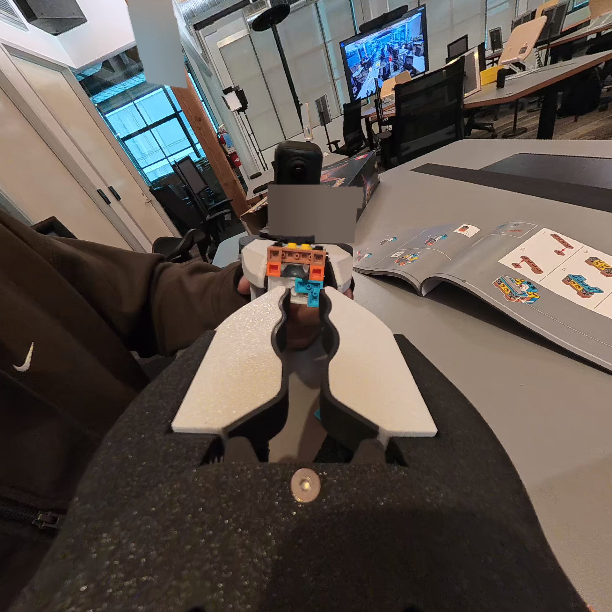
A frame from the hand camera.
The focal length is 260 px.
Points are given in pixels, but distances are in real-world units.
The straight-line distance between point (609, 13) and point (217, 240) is 514 cm.
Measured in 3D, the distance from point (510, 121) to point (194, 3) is 469 cm.
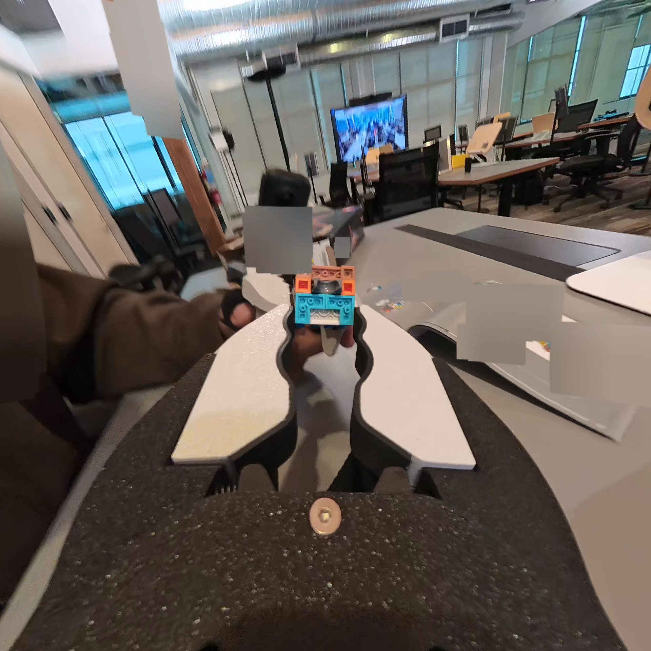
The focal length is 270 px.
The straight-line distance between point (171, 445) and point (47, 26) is 488 cm.
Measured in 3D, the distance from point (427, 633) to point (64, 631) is 5 cm.
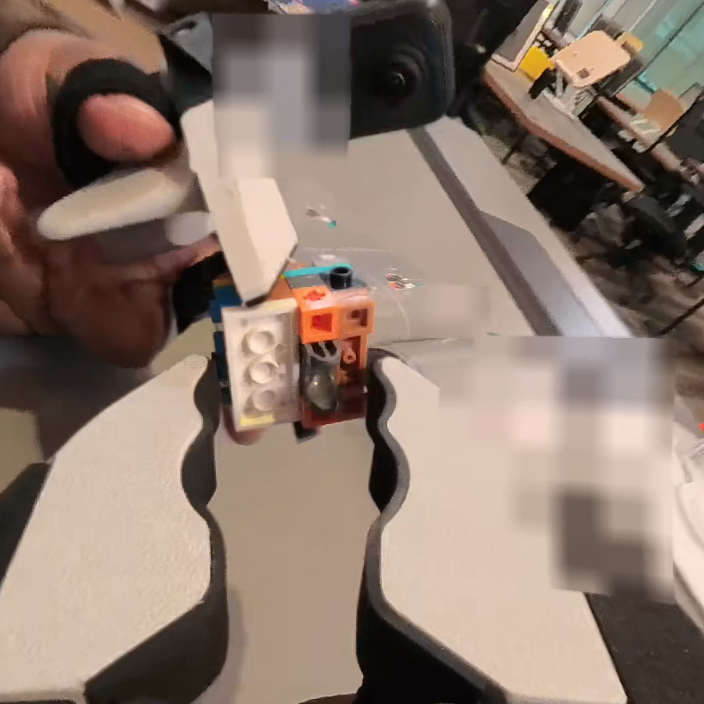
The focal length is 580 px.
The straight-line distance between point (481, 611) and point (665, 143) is 548 cm.
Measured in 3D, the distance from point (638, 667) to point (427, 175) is 63 cm.
